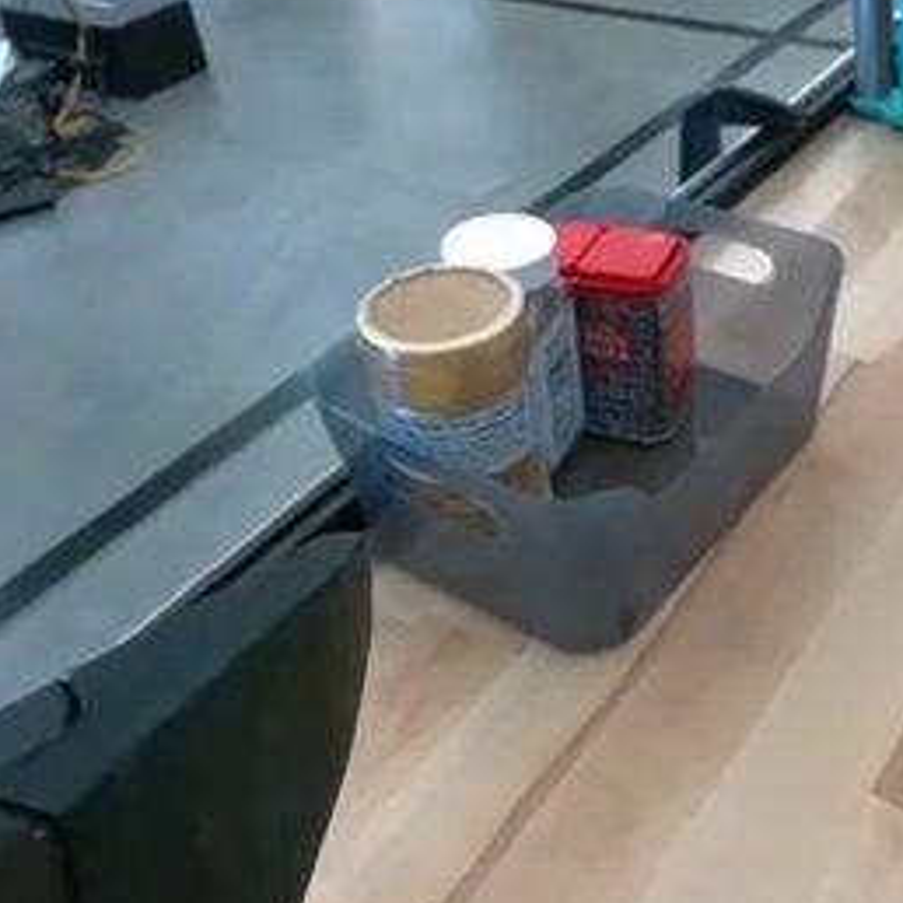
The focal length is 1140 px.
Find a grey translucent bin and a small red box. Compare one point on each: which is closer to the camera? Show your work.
Grey translucent bin: at (579, 558), depth ≈ 34.8 cm
Small red box: at (624, 260), depth ≈ 41.9 cm
Compare the depths: 34.8 < 41.9
Closer to the camera: grey translucent bin
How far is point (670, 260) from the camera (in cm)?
42.2
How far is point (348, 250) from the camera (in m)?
2.121
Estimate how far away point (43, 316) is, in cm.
206.8
